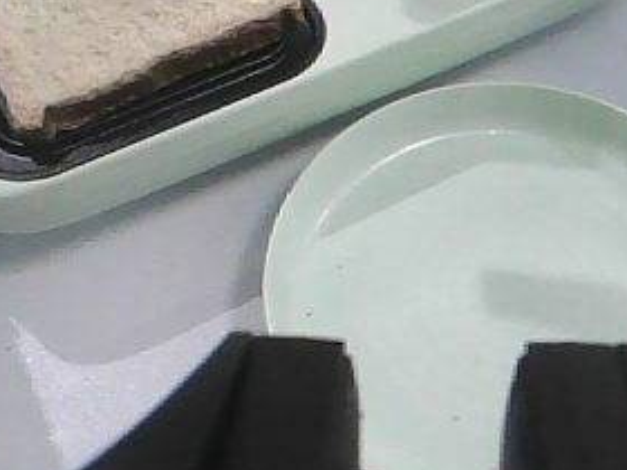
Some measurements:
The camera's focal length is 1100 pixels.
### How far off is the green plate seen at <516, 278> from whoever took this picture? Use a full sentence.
From where the picture was taken, the green plate seen at <516, 278> is about 41.5 centimeters away.

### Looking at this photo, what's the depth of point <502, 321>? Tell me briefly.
The picture puts point <502, 321> at a depth of 40.6 centimeters.

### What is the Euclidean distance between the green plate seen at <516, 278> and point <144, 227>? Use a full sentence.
The distance from the green plate seen at <516, 278> to point <144, 227> is 14.7 centimeters.

